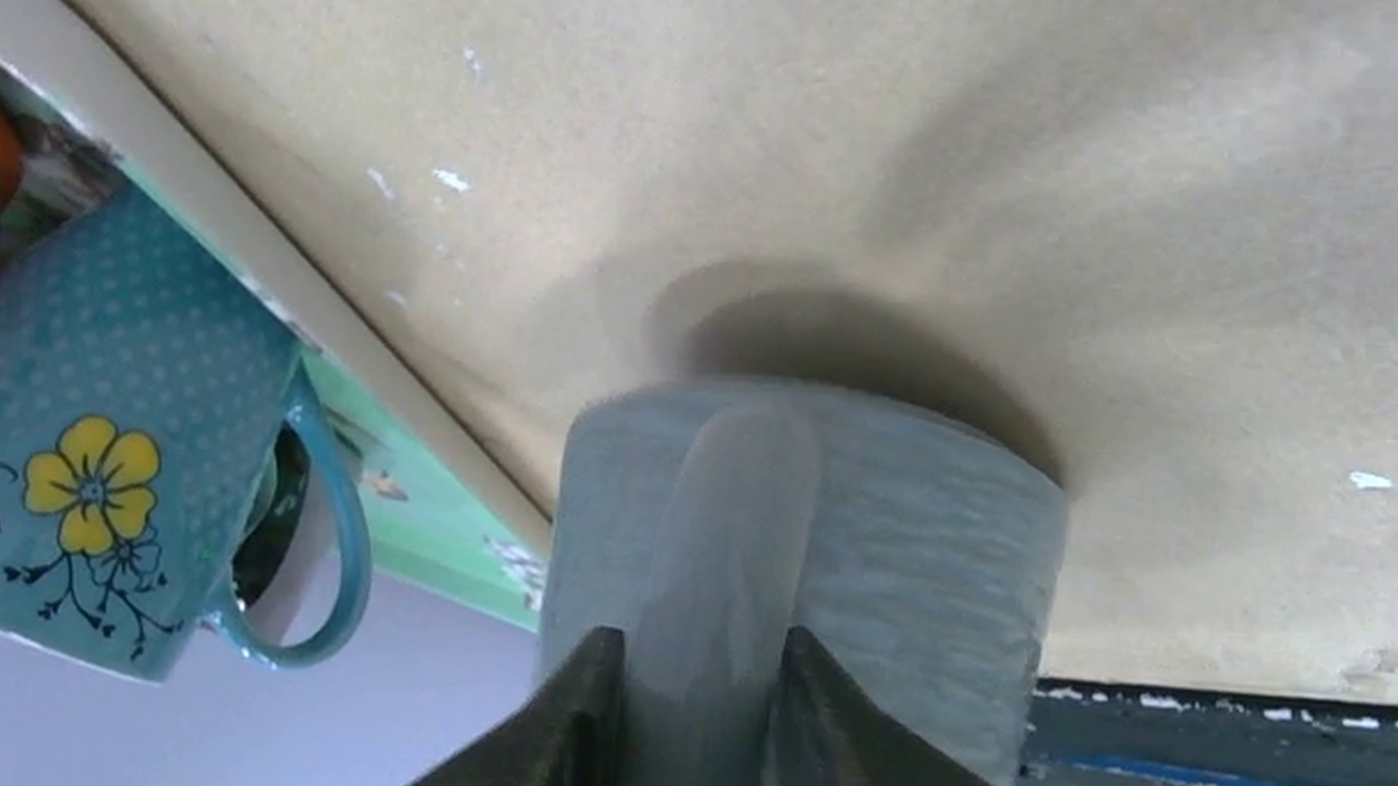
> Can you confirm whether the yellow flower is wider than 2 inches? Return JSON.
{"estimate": false}
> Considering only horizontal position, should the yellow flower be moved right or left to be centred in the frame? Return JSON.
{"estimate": "right"}
